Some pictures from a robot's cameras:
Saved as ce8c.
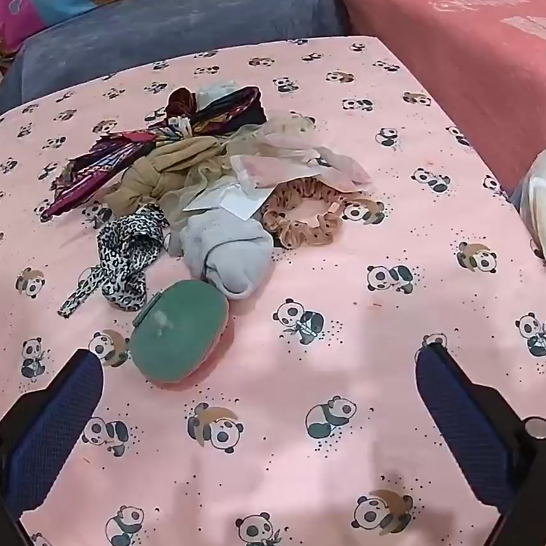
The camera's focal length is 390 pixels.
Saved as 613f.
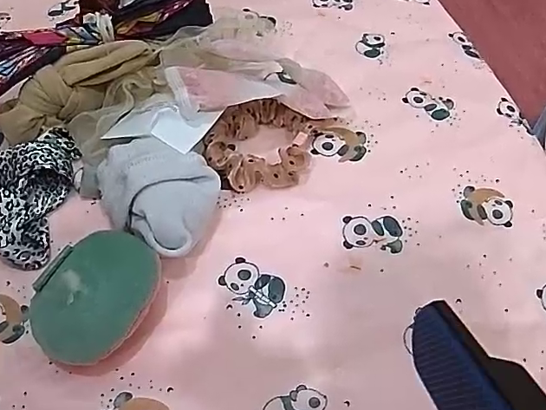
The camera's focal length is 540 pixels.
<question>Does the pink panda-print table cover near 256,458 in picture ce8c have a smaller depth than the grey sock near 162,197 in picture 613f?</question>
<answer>yes</answer>
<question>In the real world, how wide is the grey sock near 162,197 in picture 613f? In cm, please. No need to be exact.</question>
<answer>5</answer>
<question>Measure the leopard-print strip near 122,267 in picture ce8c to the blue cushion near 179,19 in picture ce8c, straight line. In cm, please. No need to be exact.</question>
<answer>64</answer>
